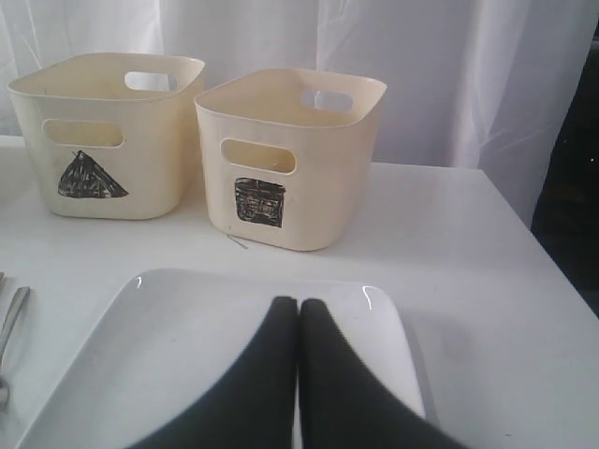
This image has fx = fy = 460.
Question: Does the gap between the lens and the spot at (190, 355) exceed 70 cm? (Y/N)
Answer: N

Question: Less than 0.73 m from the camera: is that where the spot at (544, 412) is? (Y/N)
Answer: Y

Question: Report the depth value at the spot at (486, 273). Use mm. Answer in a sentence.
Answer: The camera sees the spot at (486, 273) at a depth of 494 mm.

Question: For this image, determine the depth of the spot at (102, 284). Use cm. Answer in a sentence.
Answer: The spot at (102, 284) lies at roughly 45.3 cm from the camera.

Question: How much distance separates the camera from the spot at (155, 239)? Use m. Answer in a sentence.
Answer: The range from the camera to the spot at (155, 239) is 0.531 m.

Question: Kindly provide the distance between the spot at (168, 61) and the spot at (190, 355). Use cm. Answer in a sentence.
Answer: The segment joining the spot at (168, 61) and the spot at (190, 355) has a length of 44.4 cm.

